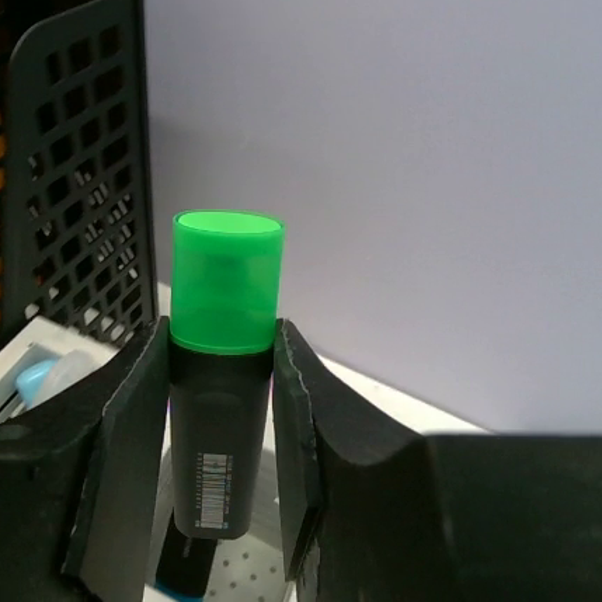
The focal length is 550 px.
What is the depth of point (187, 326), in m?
0.13
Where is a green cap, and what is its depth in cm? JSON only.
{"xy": [228, 251], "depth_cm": 11.8}
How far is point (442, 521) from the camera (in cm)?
3.1
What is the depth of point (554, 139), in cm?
27.7
